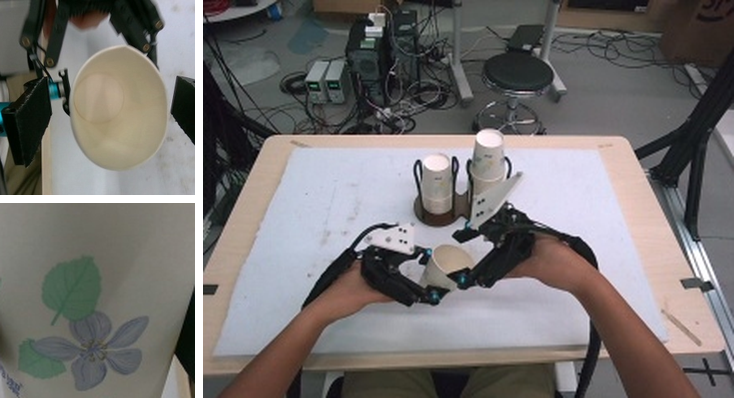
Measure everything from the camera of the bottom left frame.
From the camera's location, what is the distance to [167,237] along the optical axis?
6.5 cm

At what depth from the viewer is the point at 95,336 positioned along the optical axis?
7.3cm

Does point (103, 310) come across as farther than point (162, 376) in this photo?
No

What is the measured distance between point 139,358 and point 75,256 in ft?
0.111

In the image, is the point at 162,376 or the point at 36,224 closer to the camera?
the point at 36,224

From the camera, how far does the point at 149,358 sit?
3.25 inches

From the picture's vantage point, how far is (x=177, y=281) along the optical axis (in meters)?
0.074

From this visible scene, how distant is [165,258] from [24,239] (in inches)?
1.20

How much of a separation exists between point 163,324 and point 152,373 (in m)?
0.016

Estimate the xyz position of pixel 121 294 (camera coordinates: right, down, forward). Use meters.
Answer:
(0.005, -0.001, 0.069)

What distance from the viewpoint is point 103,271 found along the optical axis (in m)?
0.065

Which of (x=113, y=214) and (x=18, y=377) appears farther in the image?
(x=18, y=377)

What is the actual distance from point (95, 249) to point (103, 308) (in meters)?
0.014

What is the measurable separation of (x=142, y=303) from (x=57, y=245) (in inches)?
0.96

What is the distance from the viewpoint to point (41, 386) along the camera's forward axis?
8.2cm

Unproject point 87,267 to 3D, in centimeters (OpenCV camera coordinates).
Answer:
(-0.2, -0.7, 6.4)

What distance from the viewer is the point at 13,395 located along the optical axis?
89mm

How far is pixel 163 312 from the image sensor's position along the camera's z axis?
77mm

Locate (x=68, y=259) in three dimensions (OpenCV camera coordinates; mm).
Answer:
(-6, -9, 63)

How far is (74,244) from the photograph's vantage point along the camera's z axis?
6.1cm
